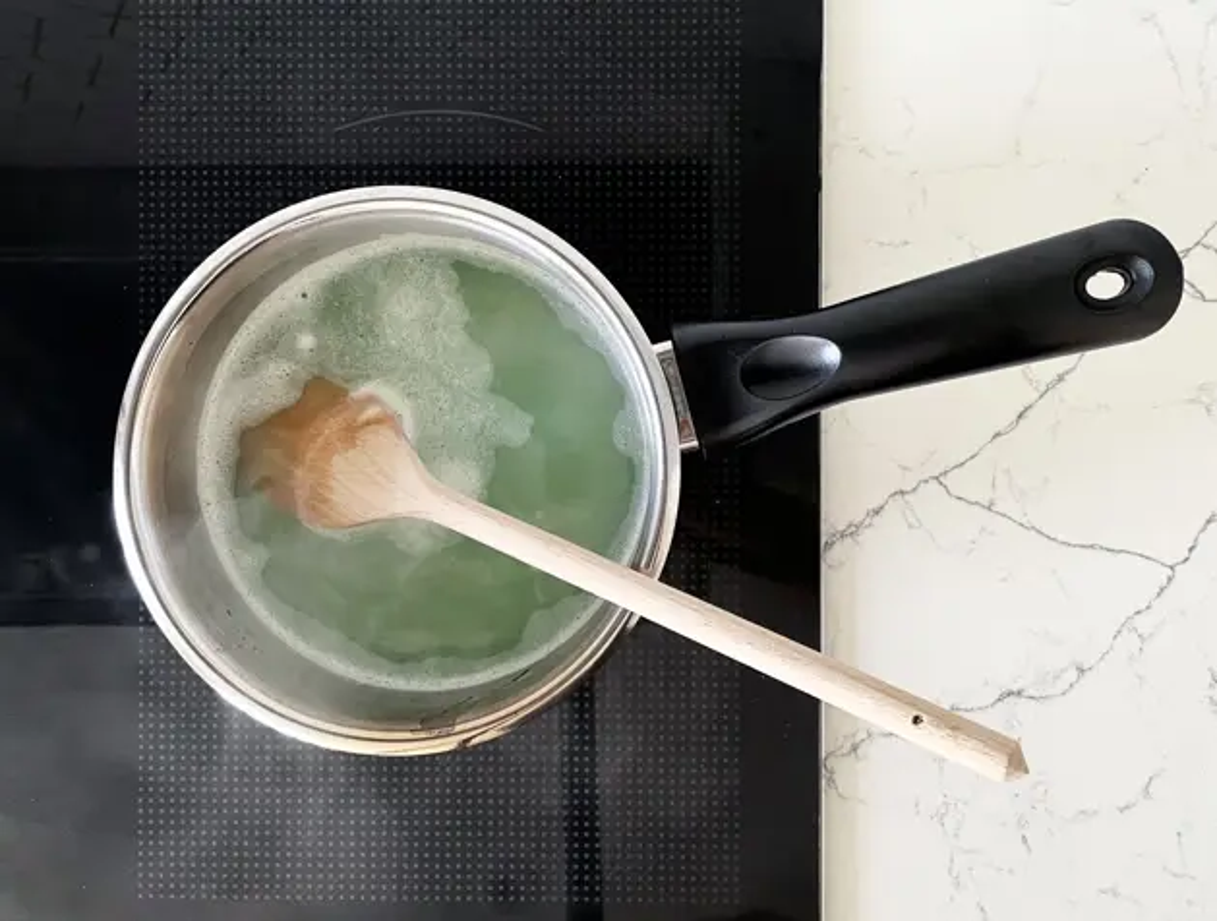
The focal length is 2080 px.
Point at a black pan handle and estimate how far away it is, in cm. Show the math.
Position in the image: (927, 329)
Endpoints: (687, 391), (1179, 264)
Apparent size = sqrt((1179 - 687)^2 + (391 - 264)^2) = 508 px
Physical size ≈ 15.5 cm
Distance = focal length * physical size / apparent size = 2080 * 15.5 / 508 = 63.5 cm
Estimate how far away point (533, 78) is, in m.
0.74
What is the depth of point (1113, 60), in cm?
74.3
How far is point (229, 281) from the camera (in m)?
0.69
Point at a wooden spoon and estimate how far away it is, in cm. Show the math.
Position in the image: (391, 482)
Endpoints: (252, 430), (1024, 767)
Apparent size = sqrt((1024 - 252)^2 + (767 - 430)^2) = 842 px
Physical size ≈ 27.1 cm
Distance = focal length * physical size / apparent size = 2080 * 27.1 / 842 = 66.9 cm
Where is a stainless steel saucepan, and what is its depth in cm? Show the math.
Position in the image: (656, 397)
Endpoints: (122, 544), (1175, 258)
Apparent size = sqrt((1175 - 122)^2 + (544 - 258)^2) = 1091 px
Physical size ≈ 35.4 cm
Distance = focal length * physical size / apparent size = 2080 * 35.4 / 1091 = 67.5 cm
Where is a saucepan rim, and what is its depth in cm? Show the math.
Position in the image: (140, 511)
Endpoints: (190, 666), (593, 264)
Apparent size = sqrt((593 - 190)^2 + (666 - 264)^2) = 569 px
Physical size ≈ 18.5 cm
Distance = focal length * physical size / apparent size = 2080 * 18.5 / 569 = 67.6 cm
